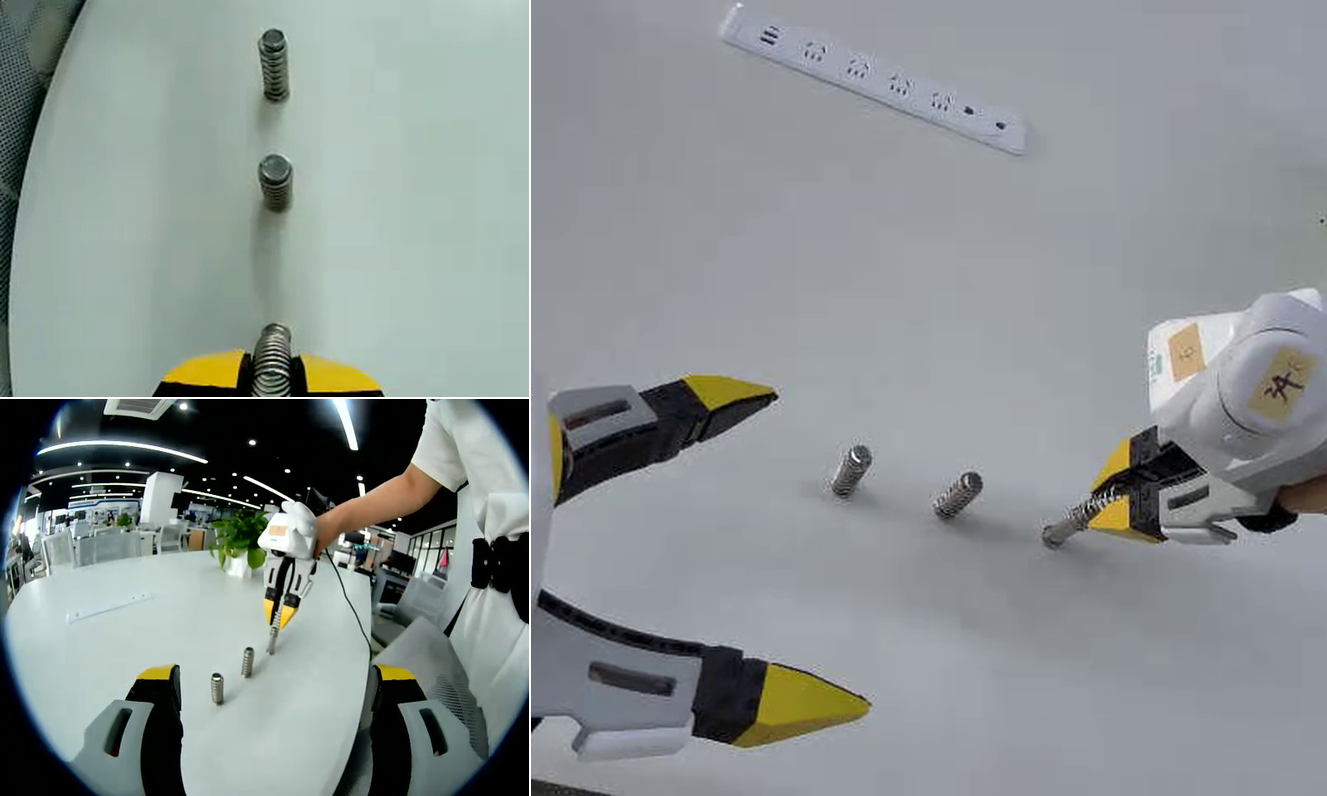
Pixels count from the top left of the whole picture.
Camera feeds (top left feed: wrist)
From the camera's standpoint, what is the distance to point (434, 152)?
201 mm

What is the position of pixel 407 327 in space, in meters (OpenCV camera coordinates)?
(0.085, 0.077, 0.177)

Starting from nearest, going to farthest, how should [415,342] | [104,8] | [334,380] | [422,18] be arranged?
[334,380]
[415,342]
[422,18]
[104,8]

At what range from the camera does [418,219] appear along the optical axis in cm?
19.2

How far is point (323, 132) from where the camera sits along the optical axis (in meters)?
0.21

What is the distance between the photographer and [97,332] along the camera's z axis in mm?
186

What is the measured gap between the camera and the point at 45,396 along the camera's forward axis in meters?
0.18

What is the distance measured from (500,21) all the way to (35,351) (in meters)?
0.48

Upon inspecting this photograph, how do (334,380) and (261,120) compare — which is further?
(261,120)

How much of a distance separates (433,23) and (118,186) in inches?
10.81

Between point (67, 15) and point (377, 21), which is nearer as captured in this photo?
point (377, 21)

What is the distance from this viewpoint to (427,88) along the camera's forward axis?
0.699ft

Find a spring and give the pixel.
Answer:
[272, 351]

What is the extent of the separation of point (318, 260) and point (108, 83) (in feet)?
0.66

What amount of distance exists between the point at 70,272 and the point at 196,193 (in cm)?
10.4

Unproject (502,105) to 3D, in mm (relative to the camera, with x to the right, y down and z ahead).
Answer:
(185, -72, 207)

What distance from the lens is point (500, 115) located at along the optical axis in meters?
0.21

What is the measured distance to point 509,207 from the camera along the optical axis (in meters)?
0.19
